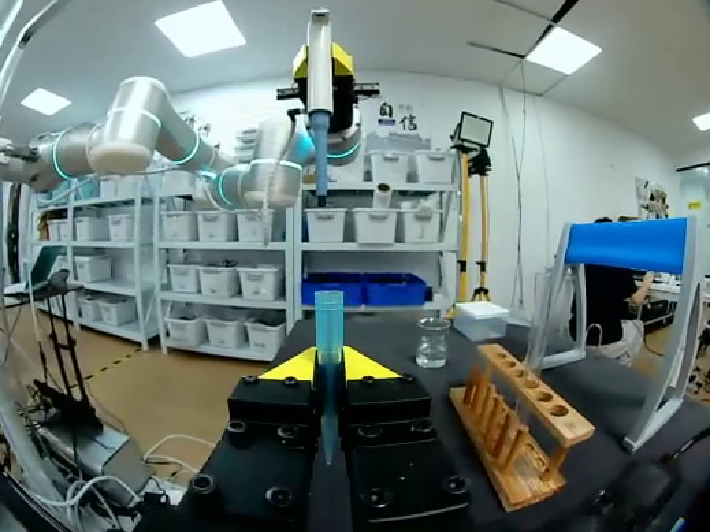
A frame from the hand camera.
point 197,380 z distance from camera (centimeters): 170.0
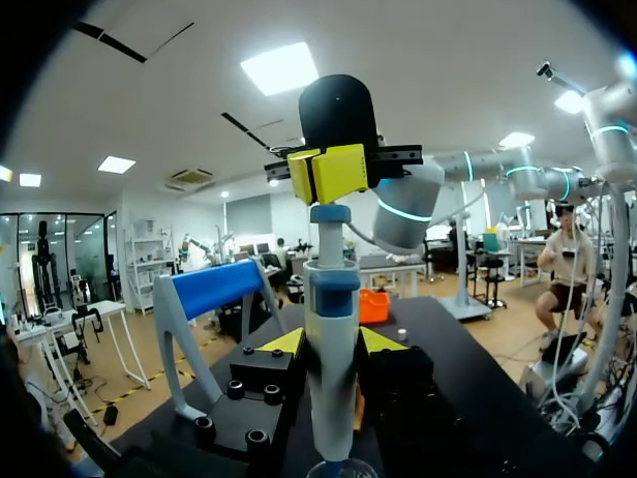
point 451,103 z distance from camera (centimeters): 207.3
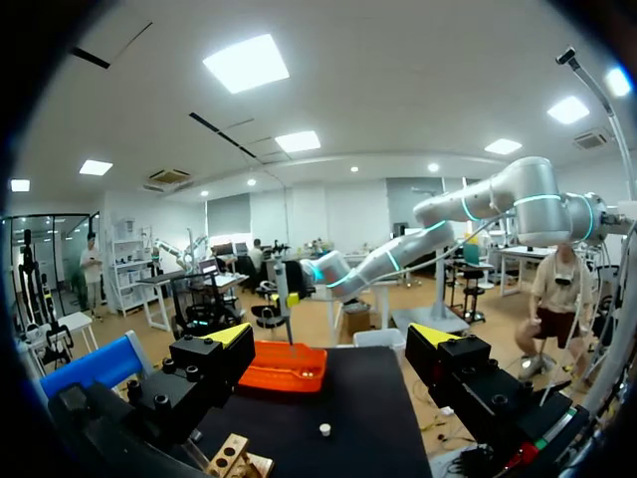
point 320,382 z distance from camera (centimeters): 48.0
